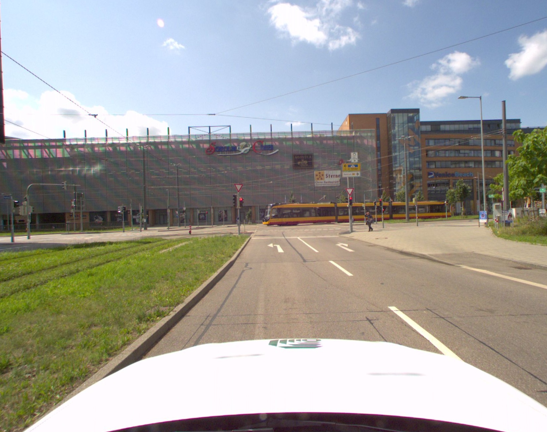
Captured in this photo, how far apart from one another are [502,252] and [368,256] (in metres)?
4.60

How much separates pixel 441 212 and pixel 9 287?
206 feet

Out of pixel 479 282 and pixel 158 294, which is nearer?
pixel 158 294

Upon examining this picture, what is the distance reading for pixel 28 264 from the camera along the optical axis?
11216mm

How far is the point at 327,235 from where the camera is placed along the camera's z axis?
86.2 feet

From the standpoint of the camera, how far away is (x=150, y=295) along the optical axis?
6.04m

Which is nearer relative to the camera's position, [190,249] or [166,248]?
[190,249]

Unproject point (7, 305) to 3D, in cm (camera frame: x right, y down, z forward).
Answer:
(-429, 143, 546)

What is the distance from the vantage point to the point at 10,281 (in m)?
8.31

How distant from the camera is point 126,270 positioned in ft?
29.4

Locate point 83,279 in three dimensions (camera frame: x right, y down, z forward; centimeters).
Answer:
(-439, 145, 773)

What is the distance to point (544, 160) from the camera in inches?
615

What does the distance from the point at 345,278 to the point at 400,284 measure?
1.31 meters

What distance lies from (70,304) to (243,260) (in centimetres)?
641

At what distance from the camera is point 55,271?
9918 mm

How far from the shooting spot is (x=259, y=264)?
10.6 meters

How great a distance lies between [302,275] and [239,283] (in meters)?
1.73

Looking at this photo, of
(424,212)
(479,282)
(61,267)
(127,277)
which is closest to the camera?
(479,282)

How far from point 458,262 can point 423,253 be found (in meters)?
1.93

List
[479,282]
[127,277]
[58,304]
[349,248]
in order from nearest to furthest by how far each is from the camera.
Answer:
[58,304] → [479,282] → [127,277] → [349,248]

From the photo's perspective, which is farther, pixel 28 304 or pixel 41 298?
pixel 41 298

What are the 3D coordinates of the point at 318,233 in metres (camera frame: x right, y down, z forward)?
(4.13, 1.55, 29.12)

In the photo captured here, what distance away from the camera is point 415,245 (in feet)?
47.7
